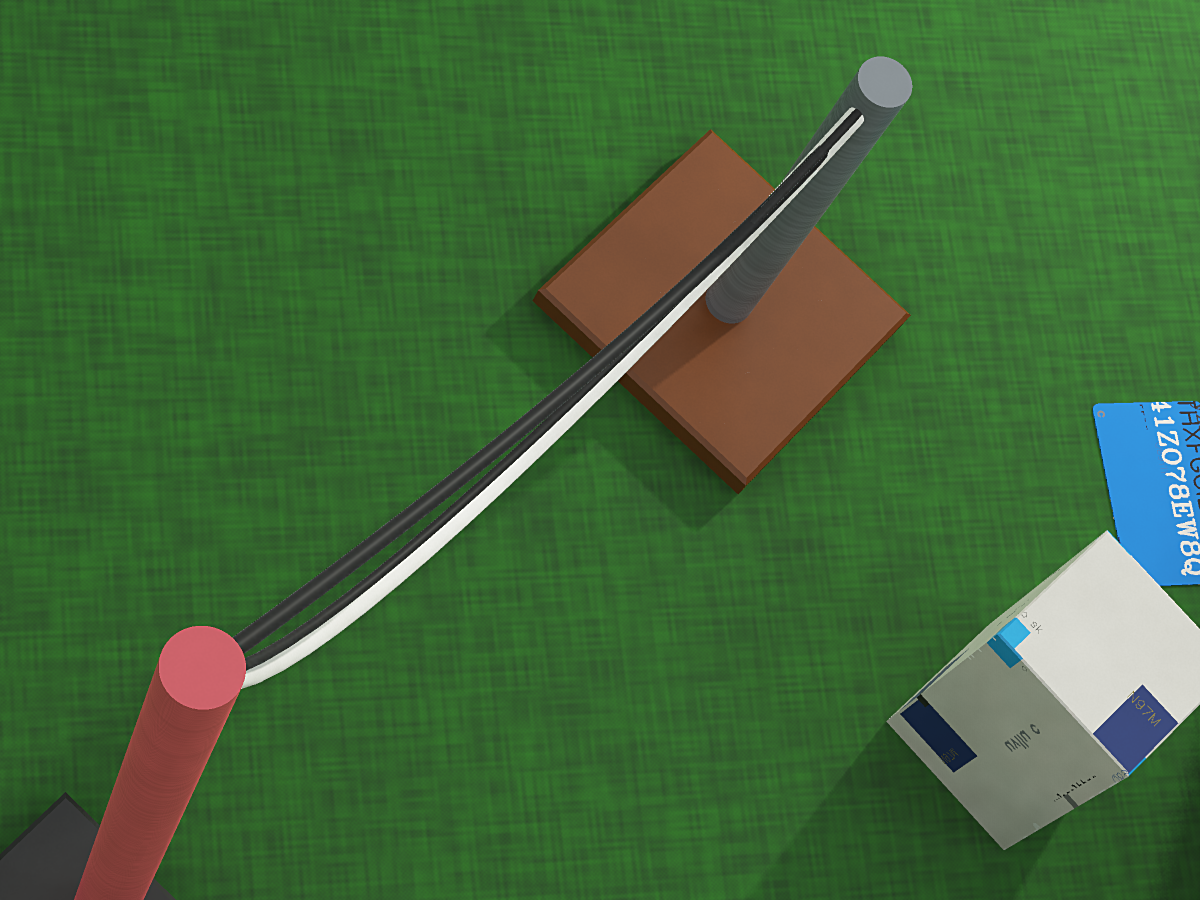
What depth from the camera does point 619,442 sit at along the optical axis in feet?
3.81

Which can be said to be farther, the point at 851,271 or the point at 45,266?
the point at 851,271

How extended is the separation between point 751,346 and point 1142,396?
0.19m

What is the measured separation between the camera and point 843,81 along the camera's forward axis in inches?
49.40

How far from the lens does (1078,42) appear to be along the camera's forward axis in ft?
4.25

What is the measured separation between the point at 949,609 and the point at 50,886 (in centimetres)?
39.5

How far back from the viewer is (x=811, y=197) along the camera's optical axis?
3.505ft

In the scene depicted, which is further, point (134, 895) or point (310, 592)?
point (134, 895)

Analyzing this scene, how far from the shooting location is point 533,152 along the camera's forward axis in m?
1.20

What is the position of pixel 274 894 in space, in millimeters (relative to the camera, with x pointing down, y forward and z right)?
(171, 1056, -125)

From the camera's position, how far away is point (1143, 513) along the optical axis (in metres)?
1.21

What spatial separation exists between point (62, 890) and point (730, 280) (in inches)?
14.52

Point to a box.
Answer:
(1058, 694)

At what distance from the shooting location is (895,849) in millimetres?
1126

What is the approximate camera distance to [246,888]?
1054 millimetres

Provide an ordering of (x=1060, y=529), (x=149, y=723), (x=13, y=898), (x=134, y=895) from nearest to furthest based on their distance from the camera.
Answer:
1. (x=149, y=723)
2. (x=134, y=895)
3. (x=13, y=898)
4. (x=1060, y=529)

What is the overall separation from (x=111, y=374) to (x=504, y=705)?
20.9 centimetres

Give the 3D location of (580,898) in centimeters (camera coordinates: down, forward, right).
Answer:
(17.7, 108.6, -0.8)
